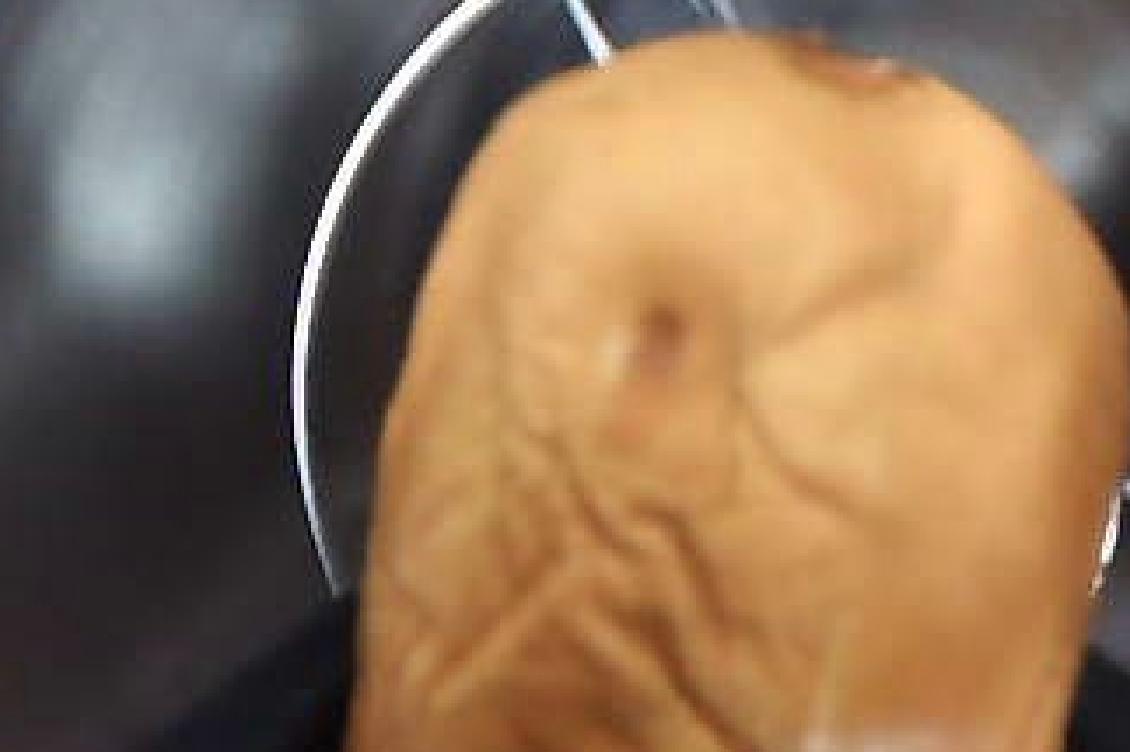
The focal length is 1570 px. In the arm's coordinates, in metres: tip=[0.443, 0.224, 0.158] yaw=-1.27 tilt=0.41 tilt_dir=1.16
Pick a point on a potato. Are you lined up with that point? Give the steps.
Potato: at (729, 582)
Going straight down, the gripper lands at: (681, 643)
Gap right in the picture: about 0.015 m
Gap up in the picture: about 0.017 m
Picture right, in the arm's axes = (cos(yaw), sin(yaw)) = (cos(-1.27), sin(-1.27)) = (0.296, -0.955)
Picture up, in the arm's axes = (-sin(yaw), cos(yaw)) = (0.955, 0.296)
Move = gap right * picture right + gap up * picture up = 0.015 * (0.296, -0.955) + 0.017 * (0.955, 0.296) = (0.021, -0.009) m
New position = tip + move = (0.443, 0.224) + (0.021, -0.009) = (0.464, 0.215) m
Distance to move = sqrt(0.021^2 + (-0.009)^2) = 0.023 m
Lined up (within 0.02 m)? 0.023 >= 0.02, so no
